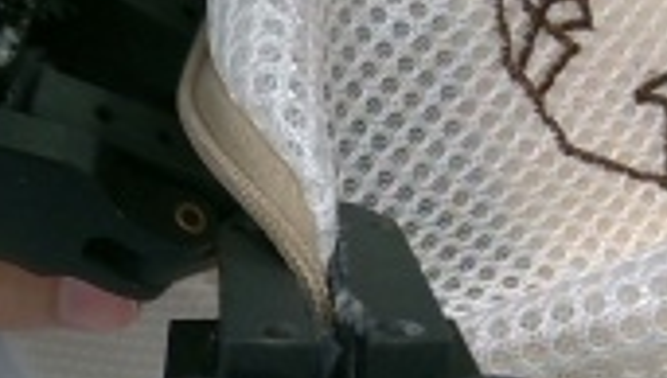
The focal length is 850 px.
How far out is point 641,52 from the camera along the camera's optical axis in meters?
0.191

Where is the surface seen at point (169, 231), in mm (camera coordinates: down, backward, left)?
(7, -128, 25)

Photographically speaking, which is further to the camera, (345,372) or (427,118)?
(427,118)

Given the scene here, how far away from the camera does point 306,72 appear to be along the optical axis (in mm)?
107

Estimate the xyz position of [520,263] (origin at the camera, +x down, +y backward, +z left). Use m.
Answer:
(0.015, -0.171, -0.036)

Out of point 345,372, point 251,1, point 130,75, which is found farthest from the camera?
point 130,75

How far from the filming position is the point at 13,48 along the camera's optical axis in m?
0.117

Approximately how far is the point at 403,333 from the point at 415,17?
3.88 inches

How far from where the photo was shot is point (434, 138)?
168 mm

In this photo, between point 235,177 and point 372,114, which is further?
point 372,114

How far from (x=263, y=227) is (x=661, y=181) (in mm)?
110

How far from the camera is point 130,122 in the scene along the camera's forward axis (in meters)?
0.131

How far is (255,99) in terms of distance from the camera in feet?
0.327

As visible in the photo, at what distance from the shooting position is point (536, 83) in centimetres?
17.7

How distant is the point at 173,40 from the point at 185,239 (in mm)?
39

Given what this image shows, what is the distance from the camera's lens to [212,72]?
10.8cm

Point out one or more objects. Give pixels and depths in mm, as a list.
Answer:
- folded shirt (618, 5): 191 mm

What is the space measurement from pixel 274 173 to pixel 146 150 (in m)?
0.039
